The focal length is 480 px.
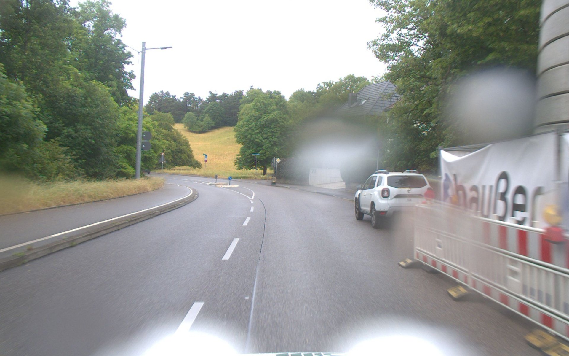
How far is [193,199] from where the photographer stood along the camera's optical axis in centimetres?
2759

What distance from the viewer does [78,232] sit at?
11171 mm

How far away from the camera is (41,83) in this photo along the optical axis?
2616 centimetres

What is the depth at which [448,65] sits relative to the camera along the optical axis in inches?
517

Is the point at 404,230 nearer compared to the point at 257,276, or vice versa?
the point at 257,276

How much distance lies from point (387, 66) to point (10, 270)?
15.3 metres

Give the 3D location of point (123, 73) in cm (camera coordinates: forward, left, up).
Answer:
(4929, 1708, 995)

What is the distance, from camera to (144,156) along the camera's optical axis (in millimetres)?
36323

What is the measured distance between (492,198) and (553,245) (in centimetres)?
152

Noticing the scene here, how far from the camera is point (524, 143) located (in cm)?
530

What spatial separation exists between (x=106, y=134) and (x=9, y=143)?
8.96 metres

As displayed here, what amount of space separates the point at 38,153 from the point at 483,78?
16853 millimetres

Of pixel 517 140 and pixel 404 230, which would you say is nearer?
pixel 517 140

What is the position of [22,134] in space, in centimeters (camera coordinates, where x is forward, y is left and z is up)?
(1944, 1085, 156)

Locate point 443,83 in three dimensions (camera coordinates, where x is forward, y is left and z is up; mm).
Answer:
(14168, -4580, 2585)

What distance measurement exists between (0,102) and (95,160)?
29.4ft

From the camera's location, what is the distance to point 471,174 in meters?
6.63

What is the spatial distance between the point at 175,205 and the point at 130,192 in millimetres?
6125

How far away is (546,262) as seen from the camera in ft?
15.3

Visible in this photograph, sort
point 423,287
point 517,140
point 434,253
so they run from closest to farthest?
point 517,140 → point 423,287 → point 434,253

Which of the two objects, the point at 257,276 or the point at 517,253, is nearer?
the point at 517,253

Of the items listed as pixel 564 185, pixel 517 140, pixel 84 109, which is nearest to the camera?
pixel 564 185

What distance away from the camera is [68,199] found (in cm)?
1734
